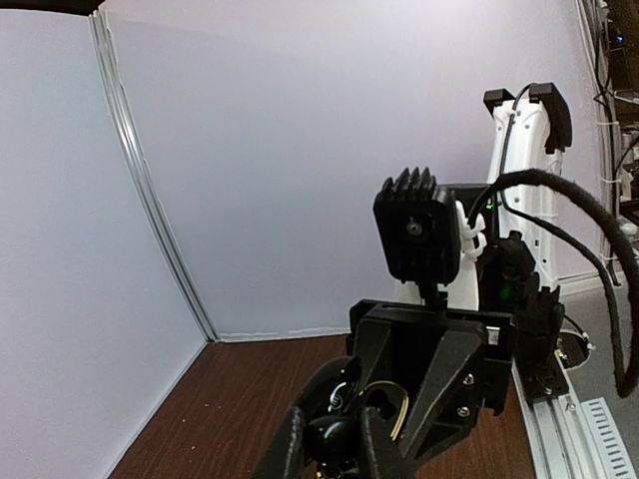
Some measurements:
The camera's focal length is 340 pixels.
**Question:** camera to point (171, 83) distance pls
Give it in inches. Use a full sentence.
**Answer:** The depth of point (171, 83) is 25.5 in.

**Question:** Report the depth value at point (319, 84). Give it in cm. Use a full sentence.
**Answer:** Relative to the camera, point (319, 84) sits at a depth of 58.6 cm.

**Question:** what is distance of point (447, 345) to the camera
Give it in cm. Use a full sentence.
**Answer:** The distance between the lens and point (447, 345) is 14.8 cm.

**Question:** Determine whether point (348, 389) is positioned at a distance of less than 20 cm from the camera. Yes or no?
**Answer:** yes

